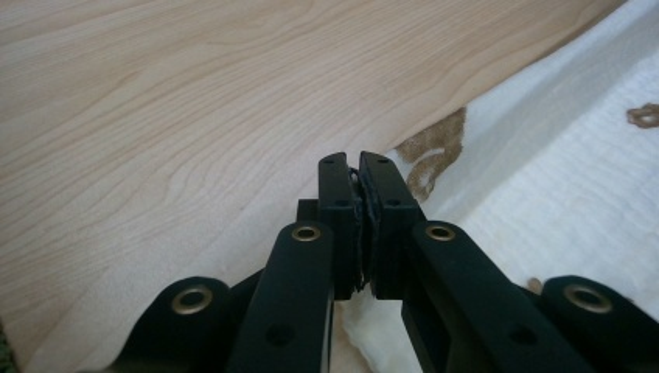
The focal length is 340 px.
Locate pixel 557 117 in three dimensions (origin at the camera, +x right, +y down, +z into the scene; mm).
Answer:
(135, -41, 198)

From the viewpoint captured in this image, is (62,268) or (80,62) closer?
(62,268)

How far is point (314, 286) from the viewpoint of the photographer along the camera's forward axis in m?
0.06

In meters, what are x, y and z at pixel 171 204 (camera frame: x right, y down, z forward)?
(-0.073, 0.008, 0.155)

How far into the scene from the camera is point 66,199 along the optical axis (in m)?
0.15

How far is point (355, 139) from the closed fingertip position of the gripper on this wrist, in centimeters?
7.4

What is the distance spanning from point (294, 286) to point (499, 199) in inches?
5.69

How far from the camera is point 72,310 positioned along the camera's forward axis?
132 mm

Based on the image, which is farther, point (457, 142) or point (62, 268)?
point (457, 142)

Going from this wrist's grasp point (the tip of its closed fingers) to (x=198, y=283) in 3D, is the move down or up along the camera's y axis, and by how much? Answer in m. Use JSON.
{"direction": "down", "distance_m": 0.017}

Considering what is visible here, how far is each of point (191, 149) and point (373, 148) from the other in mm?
93

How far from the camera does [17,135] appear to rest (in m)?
0.16

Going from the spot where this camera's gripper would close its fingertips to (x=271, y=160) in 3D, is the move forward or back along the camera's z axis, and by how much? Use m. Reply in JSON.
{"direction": "forward", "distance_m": 0.058}

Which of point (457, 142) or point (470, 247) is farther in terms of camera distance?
point (457, 142)

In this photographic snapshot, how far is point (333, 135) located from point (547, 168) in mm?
118

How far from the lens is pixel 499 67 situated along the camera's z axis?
0.21 metres

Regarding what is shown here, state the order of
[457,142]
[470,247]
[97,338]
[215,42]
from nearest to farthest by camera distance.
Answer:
[470,247] → [97,338] → [457,142] → [215,42]

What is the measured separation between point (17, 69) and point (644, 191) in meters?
0.35

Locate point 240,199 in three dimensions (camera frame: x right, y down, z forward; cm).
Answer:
(-4.2, 0.6, 15.9)

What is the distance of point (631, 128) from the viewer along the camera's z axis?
0.659 ft

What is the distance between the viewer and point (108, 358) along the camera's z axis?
12.6 centimetres

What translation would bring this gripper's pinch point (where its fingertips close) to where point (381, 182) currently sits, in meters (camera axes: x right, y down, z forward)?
(0.005, -0.003, -0.016)

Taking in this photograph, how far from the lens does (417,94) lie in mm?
198

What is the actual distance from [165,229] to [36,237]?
53mm

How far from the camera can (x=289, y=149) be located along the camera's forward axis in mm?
174

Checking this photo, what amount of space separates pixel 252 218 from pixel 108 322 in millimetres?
69

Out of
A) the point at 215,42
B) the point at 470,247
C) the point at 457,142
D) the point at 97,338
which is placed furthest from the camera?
the point at 215,42
